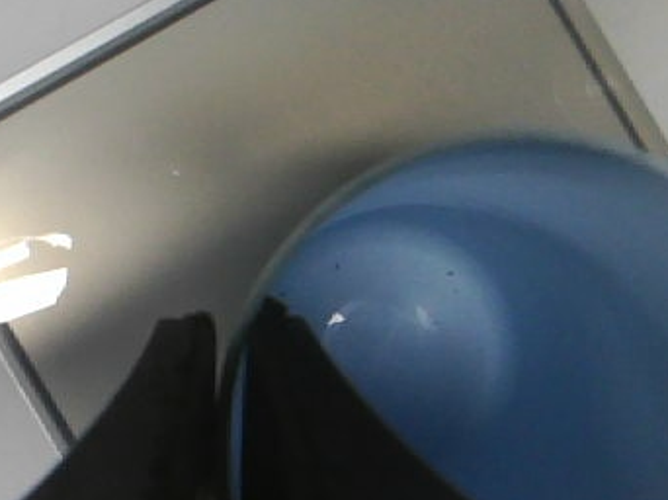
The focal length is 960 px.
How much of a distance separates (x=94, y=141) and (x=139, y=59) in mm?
21

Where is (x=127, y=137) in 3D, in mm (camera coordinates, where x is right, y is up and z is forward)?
(-46, 25, 211)

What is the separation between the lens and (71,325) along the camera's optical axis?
21.3 cm

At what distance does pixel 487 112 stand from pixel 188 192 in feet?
0.241

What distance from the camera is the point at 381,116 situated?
225 millimetres

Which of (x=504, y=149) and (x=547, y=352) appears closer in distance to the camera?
(x=504, y=149)

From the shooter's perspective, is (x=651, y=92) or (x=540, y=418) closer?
(x=540, y=418)

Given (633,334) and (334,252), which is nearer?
(633,334)

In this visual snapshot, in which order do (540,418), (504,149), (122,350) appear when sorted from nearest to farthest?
(504,149) → (540,418) → (122,350)

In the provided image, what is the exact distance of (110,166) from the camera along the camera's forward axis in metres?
0.211

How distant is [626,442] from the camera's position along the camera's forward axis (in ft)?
0.576

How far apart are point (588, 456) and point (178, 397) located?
0.339 ft

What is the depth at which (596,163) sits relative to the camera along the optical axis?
171mm

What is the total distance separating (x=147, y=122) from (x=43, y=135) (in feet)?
0.076

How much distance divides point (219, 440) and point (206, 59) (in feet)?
0.407

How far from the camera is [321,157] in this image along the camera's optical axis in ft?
0.732

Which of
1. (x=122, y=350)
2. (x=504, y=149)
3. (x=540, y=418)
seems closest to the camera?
(x=504, y=149)

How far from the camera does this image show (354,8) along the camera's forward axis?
0.220 meters

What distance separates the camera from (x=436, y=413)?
0.673ft

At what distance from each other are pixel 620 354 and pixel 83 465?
0.395 ft

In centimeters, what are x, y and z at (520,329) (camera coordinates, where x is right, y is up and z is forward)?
(3.6, -1.5, 19.7)

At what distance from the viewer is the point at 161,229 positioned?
0.216 metres

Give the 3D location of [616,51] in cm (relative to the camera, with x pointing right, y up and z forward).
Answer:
(6.8, 4.9, 24.0)
